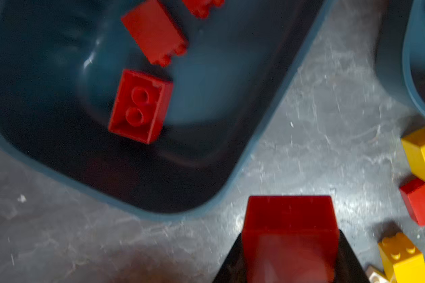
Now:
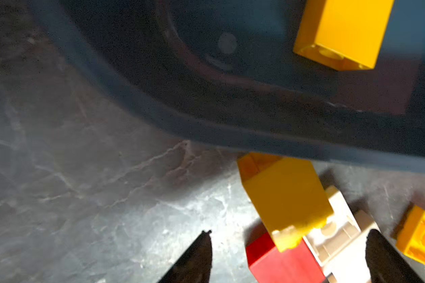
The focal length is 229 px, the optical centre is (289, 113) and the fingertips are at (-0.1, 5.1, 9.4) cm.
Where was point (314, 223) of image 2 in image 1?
out of view
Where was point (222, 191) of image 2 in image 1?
[391, 155]
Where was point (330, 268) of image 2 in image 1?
out of view
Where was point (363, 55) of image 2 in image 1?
out of view
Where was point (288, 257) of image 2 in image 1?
out of view
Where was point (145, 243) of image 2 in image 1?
[353, 176]
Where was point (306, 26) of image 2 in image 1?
out of view
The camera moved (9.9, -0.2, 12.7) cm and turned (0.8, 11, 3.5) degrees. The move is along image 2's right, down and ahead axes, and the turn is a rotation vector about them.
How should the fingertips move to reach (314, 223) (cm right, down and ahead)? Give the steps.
In image 1: out of view, so can't triangulate
Estimated depth ≈ 10.9 cm
Right of the camera ≈ 1.2 cm
Down from the camera ≈ 4.9 cm
Offset = (right, down, depth) - fingertips = (1.2, 4.9, 10.9) - (-0.1, 5.1, 9.4) = (1.3, -0.2, 1.5) cm
Is that point where the fingertips would close? maybe
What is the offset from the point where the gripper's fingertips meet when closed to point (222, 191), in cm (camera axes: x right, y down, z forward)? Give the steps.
In image 1: (391, 155)
Lens distortion: small
Without the rotation = (391, 155) rotated by (-0.8, -11, -3.5) degrees = (344, 151)
Parallax in x = 344 - 222 = 122 px
Pixels from centre = 344 - 289 = 55 px
Depth = (focal length × move right - pixels from centre × move ahead) / parallax = (229 × 9.9 - 55 × 12.7) / 122 = (2267.1 - 698.5) / 122 = 1568.6 / 122 = 12.9 cm
Right of the camera ≈ -3.8 cm
Down from the camera ≈ 4.1 cm
Offset = (right, down, depth) - fingertips = (-3.8, 4.1, 12.9) - (-0.1, 5.1, 9.4) = (-3.7, -1.0, 3.5) cm
Is that point where the fingertips would close? no
